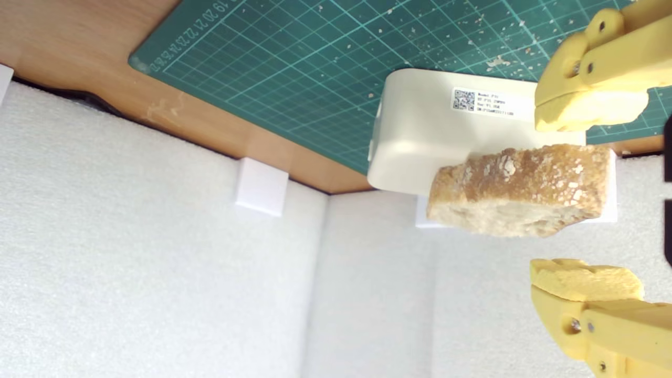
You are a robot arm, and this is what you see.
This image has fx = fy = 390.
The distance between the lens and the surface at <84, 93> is 42 cm.
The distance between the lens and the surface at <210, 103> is 39 cm.
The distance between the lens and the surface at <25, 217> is 39 cm.
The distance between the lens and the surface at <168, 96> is 40 cm.
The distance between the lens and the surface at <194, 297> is 50 cm.
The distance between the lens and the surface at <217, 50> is 30 cm.
